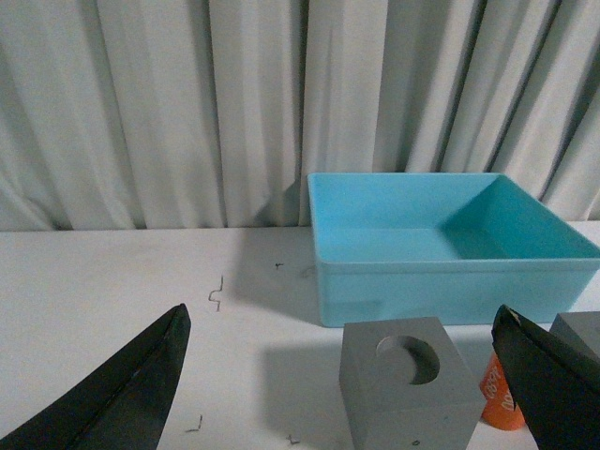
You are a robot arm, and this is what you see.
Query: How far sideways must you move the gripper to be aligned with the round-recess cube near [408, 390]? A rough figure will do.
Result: 7 cm to the right
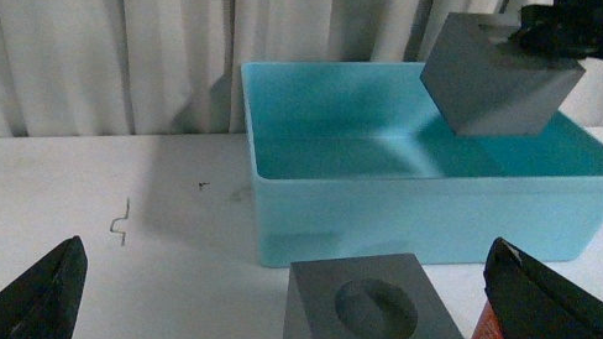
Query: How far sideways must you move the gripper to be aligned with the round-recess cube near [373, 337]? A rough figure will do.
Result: 8 cm to the right
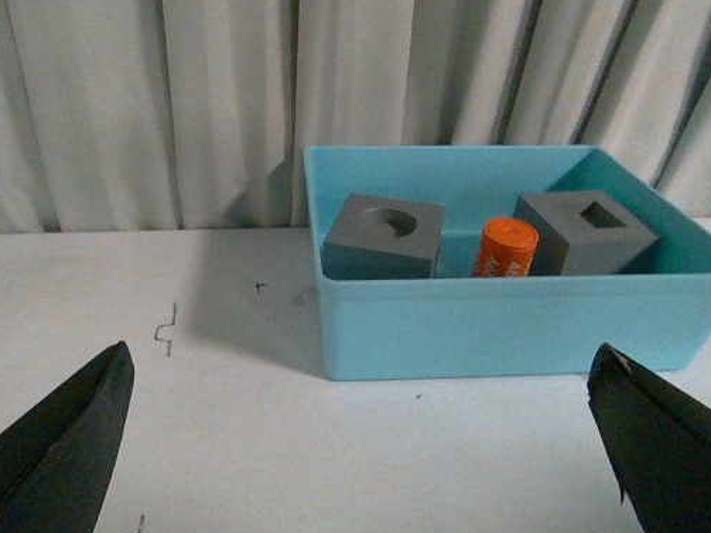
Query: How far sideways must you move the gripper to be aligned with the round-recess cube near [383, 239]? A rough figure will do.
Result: 6 cm to the right
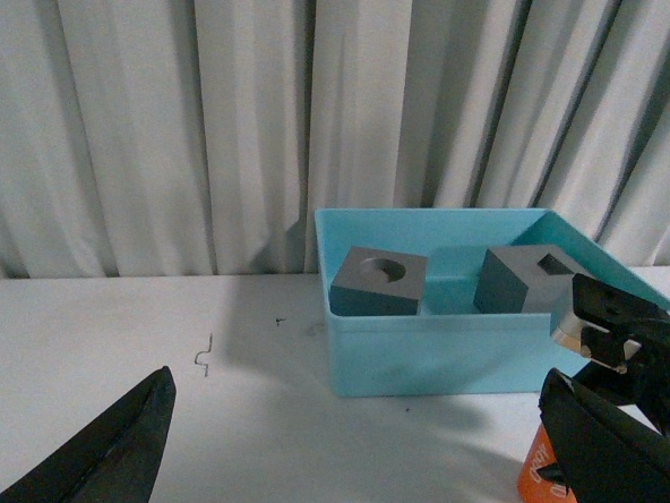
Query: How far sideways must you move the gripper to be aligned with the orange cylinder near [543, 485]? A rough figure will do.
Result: 16 cm to the right
